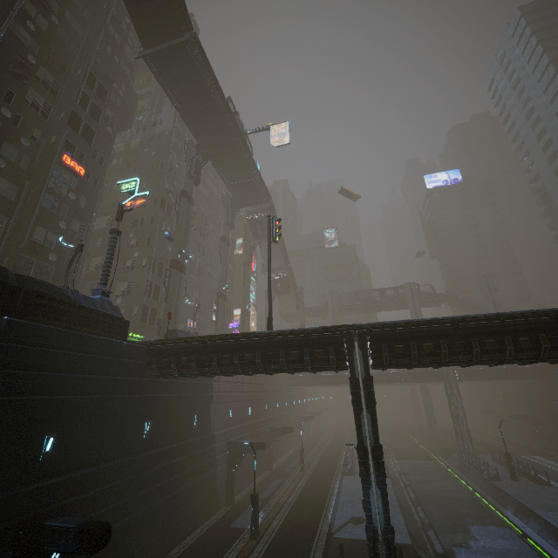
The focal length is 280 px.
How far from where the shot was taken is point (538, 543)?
1811 cm

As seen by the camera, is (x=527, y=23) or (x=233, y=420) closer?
(x=233, y=420)

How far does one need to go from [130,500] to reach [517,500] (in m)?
31.0

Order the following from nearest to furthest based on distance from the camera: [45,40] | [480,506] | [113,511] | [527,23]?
[113,511] < [45,40] < [480,506] < [527,23]

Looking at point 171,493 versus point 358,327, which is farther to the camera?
point 171,493

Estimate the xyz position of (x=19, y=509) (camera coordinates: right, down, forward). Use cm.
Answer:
(-951, 845, 1023)

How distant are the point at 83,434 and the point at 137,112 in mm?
49135

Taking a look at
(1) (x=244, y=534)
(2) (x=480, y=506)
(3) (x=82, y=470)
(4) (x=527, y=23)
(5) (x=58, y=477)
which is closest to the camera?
(5) (x=58, y=477)

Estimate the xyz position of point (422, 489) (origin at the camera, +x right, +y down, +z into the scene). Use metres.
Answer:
(15.73, 23.09, 30.59)

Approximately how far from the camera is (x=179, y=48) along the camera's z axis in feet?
83.1

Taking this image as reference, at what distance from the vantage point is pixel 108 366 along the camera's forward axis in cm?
1460

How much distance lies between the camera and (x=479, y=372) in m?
42.1

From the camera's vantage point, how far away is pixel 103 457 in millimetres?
13938

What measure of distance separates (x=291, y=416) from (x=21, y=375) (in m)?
47.9

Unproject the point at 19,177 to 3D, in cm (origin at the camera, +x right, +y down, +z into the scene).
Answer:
(-2047, -802, 2202)

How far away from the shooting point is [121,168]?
41.2 metres

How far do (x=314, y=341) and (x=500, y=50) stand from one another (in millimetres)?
90033

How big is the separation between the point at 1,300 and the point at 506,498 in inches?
1577

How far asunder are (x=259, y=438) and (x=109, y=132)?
39.9 meters

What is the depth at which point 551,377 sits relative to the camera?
3972 cm

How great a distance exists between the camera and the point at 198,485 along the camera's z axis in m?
21.0

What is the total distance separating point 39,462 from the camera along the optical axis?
1121 centimetres

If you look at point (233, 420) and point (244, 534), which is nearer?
point (244, 534)
